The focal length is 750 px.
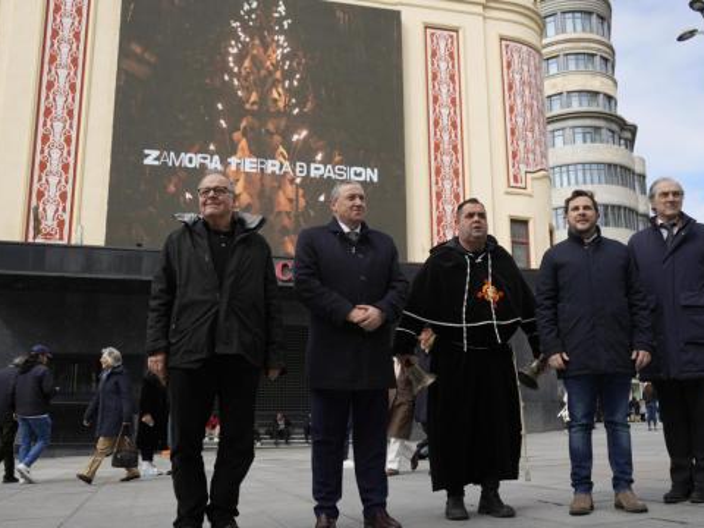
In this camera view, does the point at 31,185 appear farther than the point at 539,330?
Yes

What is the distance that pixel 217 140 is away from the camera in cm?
1985

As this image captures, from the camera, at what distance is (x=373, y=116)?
839 inches

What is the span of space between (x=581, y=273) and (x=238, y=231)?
7.89 ft

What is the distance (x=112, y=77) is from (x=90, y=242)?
4504 mm

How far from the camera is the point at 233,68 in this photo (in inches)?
798

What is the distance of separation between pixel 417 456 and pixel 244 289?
558cm

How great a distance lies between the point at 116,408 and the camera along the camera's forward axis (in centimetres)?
1043

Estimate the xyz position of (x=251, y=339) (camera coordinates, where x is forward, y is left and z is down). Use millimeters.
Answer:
(4609, 617, 464)

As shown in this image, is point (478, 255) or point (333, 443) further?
point (478, 255)

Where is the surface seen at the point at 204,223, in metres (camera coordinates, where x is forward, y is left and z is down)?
(4.85, 0.95, -0.26)

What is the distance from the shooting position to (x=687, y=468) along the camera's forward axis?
5.33 m

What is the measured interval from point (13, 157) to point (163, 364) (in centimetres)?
1622

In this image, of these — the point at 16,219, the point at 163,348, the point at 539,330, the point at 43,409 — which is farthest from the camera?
the point at 16,219

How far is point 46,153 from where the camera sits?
18.9 metres

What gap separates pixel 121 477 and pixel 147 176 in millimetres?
9994

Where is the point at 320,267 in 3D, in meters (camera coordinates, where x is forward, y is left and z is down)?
(4.82, 0.20, 0.02)

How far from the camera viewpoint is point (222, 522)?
14.5ft

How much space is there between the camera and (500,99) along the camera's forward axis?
22.9 m

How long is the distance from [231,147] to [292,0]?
4.81 metres

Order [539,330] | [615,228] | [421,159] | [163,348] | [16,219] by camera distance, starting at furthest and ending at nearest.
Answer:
[615,228]
[421,159]
[16,219]
[539,330]
[163,348]

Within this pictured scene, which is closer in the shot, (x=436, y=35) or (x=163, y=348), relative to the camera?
(x=163, y=348)

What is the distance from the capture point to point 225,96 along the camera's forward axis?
20.1 meters
